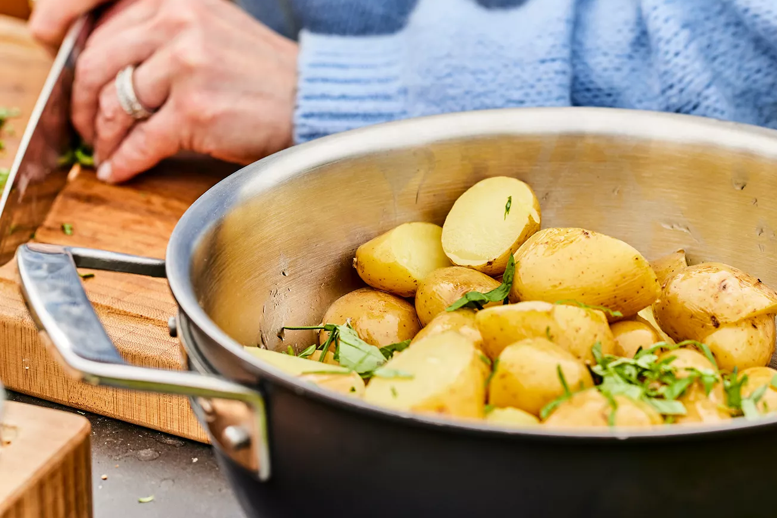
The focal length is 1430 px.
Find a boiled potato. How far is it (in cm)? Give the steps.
Position in the image: (583, 272)
Opposite edges: (515, 259), (659, 286)
Span in pixels = √((659 - 515)² + (286 - 259)²) = 147 px
Real span ≈ 4.8 cm
Distance from the camera = focal length × real span / span in pixels = 1430 × 4.8 / 147 = 46.7 cm
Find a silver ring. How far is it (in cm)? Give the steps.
Position in the image: (130, 96)
Opposite edges: (119, 71), (141, 120)
Span in pixels = √((141 - 119)² + (120 - 71)²) = 54 px
Real span ≈ 2.4 cm
Distance from the camera = focal length × real span / span in pixels = 1430 × 2.4 / 54 = 63.6 cm
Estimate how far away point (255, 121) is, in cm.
63.9
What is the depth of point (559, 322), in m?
0.435
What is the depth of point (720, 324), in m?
0.463
